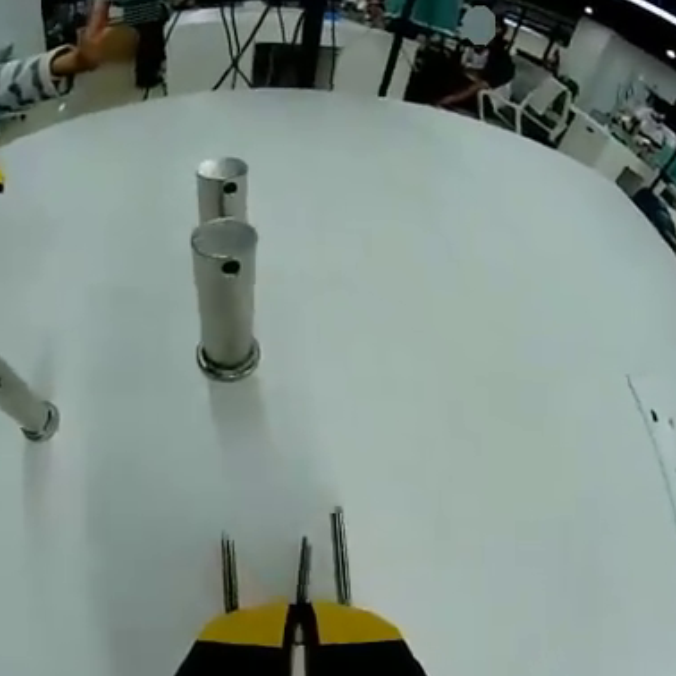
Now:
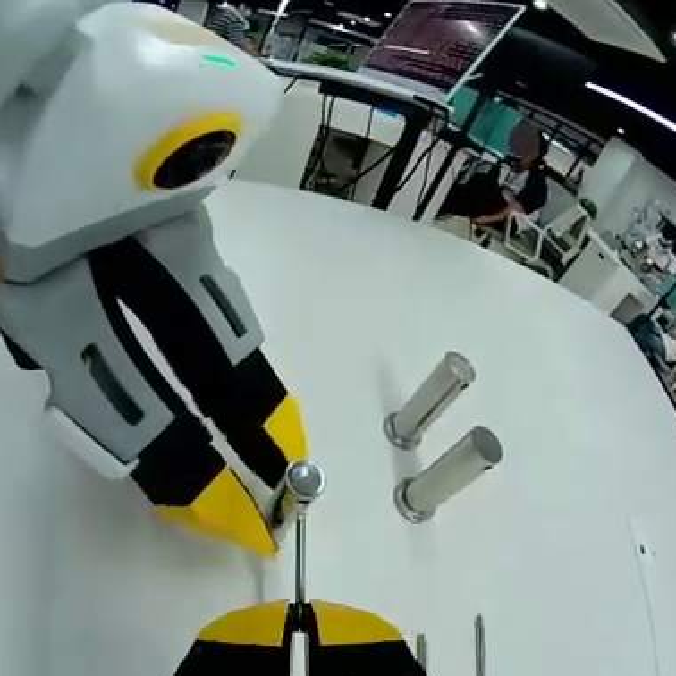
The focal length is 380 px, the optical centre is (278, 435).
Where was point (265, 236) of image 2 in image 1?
[122, 145]
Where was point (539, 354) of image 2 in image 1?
[476, 187]
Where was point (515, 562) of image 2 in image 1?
[423, 424]
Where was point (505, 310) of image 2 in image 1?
[428, 149]
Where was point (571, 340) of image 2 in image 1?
[530, 179]
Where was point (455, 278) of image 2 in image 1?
[357, 127]
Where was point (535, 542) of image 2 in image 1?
[461, 396]
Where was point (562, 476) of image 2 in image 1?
[510, 312]
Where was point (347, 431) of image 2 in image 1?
[160, 295]
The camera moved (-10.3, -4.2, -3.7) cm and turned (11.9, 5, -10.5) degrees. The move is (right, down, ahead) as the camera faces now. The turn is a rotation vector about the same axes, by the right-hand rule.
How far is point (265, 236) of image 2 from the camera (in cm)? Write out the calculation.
Same point in image 1: (122, 145)
Lens distortion: too large to triangulate
Estimated depth ≈ 31.3 cm
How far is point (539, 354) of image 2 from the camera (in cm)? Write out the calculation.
Same point in image 1: (476, 187)
Lens distortion: too large to triangulate
Estimated depth ≈ 34.1 cm
